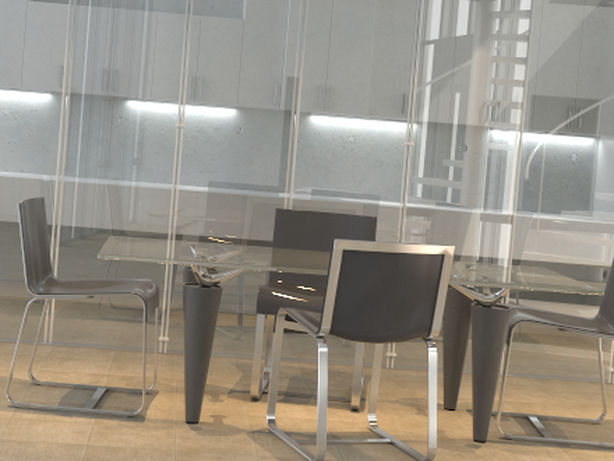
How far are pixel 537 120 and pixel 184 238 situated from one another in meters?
2.19

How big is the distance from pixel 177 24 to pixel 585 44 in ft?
7.85

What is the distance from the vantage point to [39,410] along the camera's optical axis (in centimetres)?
556

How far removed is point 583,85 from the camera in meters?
7.32

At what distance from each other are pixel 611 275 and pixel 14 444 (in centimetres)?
305

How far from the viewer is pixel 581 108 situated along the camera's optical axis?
24.1 ft

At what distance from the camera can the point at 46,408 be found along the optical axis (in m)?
5.56

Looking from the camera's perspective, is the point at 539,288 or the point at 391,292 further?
the point at 539,288

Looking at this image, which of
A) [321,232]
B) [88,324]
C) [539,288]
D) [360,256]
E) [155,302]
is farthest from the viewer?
[88,324]

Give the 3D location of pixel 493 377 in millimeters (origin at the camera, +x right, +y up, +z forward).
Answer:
(837, -661, 5650)

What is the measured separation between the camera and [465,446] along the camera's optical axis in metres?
5.60

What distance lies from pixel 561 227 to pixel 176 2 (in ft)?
8.58

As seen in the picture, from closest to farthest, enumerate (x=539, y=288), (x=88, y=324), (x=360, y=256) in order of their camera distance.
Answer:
(x=360, y=256) < (x=539, y=288) < (x=88, y=324)

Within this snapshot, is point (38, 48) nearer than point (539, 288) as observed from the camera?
No

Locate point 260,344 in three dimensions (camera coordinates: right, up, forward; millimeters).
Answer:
(-231, -556, 6095)

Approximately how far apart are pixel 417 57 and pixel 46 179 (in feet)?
7.42

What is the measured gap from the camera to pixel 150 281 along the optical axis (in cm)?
601

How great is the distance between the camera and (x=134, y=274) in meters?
7.14

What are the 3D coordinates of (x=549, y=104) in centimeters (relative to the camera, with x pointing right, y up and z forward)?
(143, 75, 733)

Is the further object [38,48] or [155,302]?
[38,48]

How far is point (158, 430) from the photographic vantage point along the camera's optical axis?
5.38 m

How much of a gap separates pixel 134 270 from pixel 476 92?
7.37 feet

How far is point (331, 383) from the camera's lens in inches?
266
